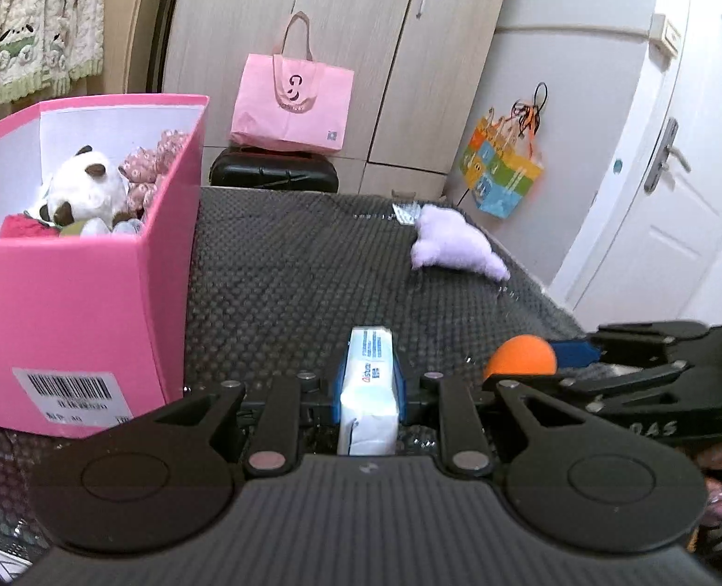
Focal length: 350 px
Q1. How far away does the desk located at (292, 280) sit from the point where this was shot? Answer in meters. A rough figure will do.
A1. about 0.26m

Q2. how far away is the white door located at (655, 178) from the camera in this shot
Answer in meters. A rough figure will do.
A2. about 0.61m

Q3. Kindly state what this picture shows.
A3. The picture shows a black gripper positioned around a white packet on a dark surface, with a pink box of soft toys to the left and a room with cabinets and a door behind.

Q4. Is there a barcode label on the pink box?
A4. Yes, there is.

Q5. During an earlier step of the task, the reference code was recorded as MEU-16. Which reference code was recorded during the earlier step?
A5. The recorded reference code was MEU-16.

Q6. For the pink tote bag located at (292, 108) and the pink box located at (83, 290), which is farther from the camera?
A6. the pink tote bag

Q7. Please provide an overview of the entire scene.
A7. A dark, textured surface holds a pink open box of plush toys on the left, a lavender plush item towards the back and a white packet with blue markings between the gripper's jaws. An orange round object and another black mechanical device are visible on the right. Pale cabinets, a pink tote bag on a black item, a hanging multicoloured bag and a white door appear in the background.

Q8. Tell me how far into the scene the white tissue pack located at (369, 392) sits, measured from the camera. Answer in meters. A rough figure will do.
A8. about 0.10m

